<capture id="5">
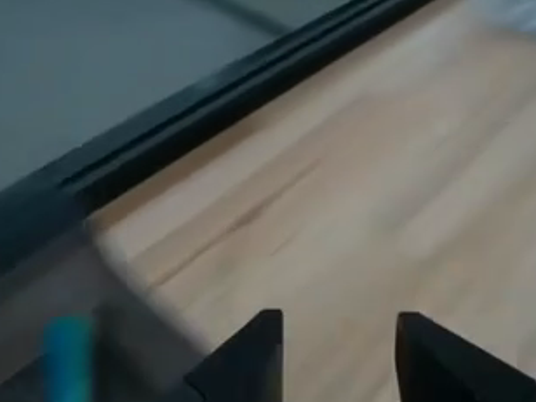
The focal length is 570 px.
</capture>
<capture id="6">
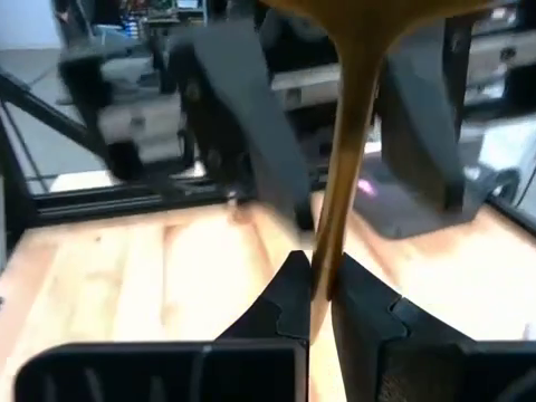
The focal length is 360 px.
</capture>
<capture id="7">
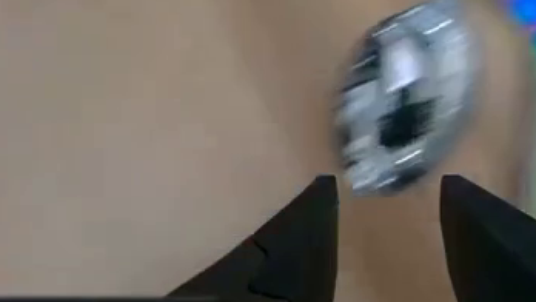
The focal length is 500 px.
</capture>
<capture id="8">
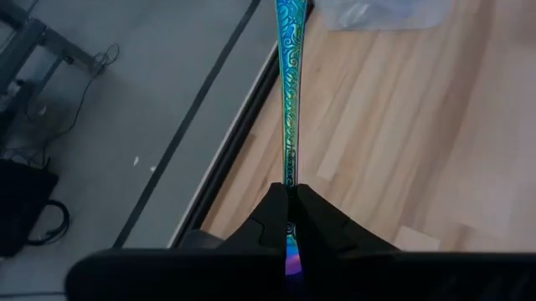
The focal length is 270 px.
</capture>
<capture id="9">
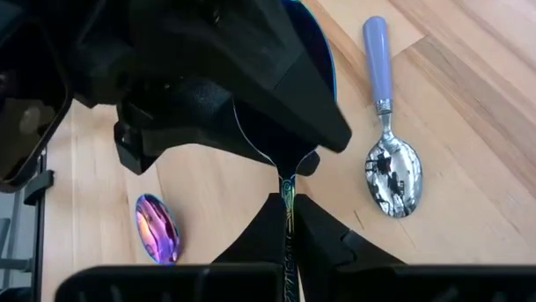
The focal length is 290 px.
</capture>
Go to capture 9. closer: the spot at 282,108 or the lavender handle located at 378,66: spot at 282,108
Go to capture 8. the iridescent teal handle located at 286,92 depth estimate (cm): 10.0
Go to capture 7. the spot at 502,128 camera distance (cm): 13.4
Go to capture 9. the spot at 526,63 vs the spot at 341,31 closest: spot at 526,63
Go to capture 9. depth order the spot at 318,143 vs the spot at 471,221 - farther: spot at 471,221
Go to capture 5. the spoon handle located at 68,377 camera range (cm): 23.9
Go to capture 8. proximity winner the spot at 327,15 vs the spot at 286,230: spot at 286,230
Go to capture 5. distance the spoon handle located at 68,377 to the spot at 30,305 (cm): 5.0
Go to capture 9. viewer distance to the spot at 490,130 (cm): 17.9
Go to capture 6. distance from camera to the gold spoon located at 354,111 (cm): 7.7
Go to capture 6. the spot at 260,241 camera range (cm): 52.1
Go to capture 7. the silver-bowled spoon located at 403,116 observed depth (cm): 13.5
